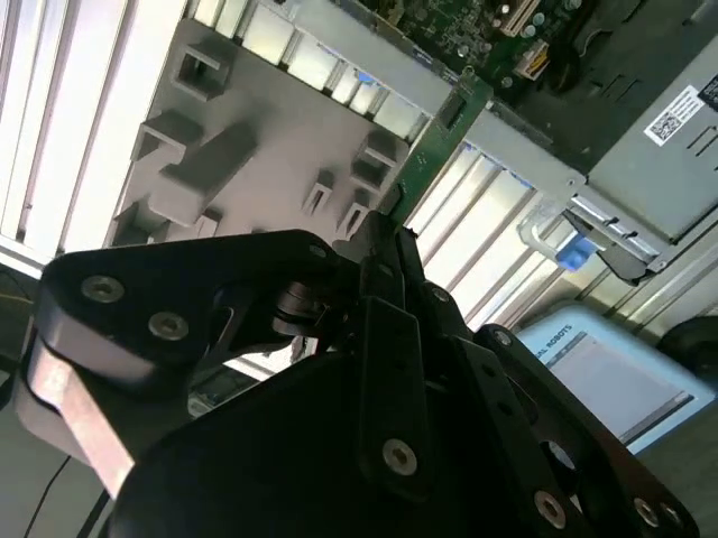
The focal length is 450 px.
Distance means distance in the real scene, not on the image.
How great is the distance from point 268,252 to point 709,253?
47.6 cm

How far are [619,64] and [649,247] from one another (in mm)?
104

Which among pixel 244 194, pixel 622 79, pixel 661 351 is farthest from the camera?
pixel 661 351

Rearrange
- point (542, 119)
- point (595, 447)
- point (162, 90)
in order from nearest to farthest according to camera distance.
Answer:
1. point (595, 447)
2. point (542, 119)
3. point (162, 90)

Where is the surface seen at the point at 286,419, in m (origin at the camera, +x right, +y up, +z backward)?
(-0.011, -0.025, -0.071)

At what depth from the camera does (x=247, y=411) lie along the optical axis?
0.069 meters

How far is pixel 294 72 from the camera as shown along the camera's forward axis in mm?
356

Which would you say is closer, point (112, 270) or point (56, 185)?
point (112, 270)

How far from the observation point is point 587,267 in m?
0.434

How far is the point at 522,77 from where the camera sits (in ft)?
1.087

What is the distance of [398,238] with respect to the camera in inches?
6.19

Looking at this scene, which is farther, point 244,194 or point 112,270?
point 244,194

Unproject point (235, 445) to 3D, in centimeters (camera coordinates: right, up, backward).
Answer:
(-1.7, -2.6, -6.3)

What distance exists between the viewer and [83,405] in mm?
70

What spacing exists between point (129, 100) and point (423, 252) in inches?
11.54

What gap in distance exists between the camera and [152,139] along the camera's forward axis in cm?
36.2

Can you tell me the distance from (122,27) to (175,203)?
0.615ft

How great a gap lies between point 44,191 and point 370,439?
473 millimetres

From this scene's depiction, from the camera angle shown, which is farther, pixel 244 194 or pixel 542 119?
pixel 244 194

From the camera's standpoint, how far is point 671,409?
1.626 feet

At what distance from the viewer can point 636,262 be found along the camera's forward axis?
24.9 centimetres

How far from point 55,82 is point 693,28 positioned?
0.442 meters

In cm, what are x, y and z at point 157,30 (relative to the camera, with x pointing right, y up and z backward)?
(-15.6, 18.4, -34.4)
